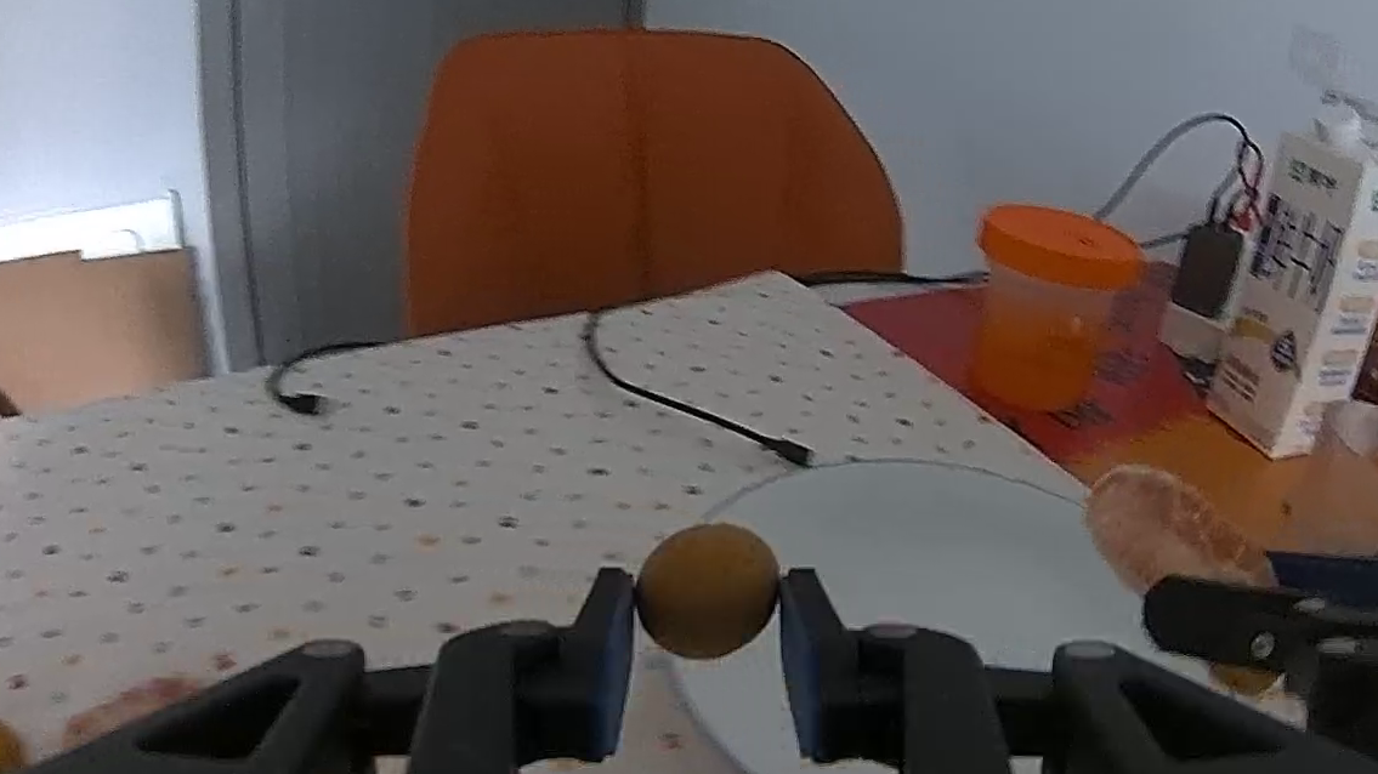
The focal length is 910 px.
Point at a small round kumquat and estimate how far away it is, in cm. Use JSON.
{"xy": [708, 590], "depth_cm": 14.2}
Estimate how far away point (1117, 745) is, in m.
0.072
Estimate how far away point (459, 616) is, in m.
0.329
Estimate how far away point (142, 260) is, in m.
1.373
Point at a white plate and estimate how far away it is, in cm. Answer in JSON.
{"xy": [903, 535], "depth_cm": 36.9}
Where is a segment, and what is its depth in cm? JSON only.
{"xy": [1172, 525], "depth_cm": 20.3}
